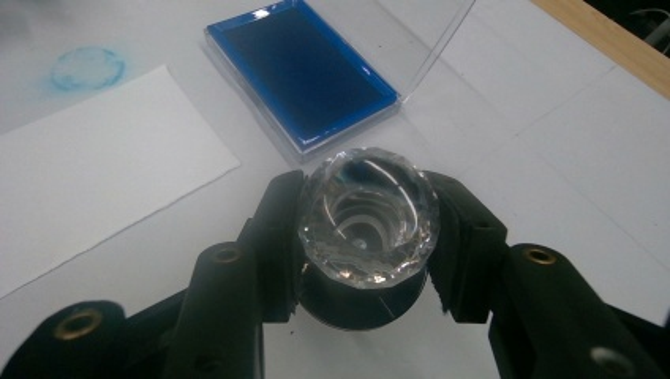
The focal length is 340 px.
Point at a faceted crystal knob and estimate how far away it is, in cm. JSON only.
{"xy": [368, 226], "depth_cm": 9.1}
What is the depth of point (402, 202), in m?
0.090
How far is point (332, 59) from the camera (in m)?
0.258
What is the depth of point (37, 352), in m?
0.051
